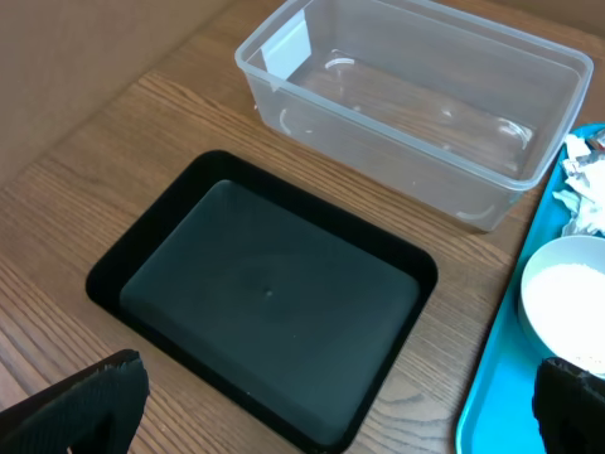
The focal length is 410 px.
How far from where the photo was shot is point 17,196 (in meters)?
0.492

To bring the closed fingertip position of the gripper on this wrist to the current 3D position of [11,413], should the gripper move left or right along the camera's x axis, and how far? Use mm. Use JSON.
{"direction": "left", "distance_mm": 54}

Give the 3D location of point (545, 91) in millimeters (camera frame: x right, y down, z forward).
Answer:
(256, -143, 407)

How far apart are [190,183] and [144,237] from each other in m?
0.071

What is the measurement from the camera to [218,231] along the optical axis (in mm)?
434

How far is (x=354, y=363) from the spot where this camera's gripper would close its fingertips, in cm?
27.4

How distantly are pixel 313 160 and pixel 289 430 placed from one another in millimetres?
276

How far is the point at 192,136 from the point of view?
1.657ft

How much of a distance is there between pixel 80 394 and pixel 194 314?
327 mm

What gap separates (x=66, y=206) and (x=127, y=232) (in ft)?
0.415

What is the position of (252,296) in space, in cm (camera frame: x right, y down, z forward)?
(-4.6, 6.6, 39.4)

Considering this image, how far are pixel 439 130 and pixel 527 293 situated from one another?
0.214 m

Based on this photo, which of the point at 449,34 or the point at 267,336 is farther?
the point at 449,34

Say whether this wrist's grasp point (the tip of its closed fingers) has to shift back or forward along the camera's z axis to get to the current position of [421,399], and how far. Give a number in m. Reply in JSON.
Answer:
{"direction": "forward", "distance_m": 0.237}

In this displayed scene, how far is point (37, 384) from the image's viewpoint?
384 mm

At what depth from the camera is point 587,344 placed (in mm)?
320

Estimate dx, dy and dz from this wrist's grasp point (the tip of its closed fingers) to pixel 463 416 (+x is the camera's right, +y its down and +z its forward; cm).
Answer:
(11.9, 11.7, 21.7)

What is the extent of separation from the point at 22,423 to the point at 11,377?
0.404 meters

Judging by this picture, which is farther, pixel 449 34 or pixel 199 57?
pixel 199 57

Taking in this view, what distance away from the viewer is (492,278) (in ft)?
1.226

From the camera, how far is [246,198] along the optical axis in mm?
449

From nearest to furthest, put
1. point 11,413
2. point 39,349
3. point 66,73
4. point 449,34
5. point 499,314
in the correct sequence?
point 11,413 → point 499,314 → point 39,349 → point 449,34 → point 66,73

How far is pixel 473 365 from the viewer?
339 mm

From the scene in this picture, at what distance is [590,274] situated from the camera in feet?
1.130

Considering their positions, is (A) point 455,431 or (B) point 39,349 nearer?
(A) point 455,431

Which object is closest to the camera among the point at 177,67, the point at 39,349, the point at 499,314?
the point at 499,314

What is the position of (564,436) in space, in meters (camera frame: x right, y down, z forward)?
(0.054, 0.044, 0.079)
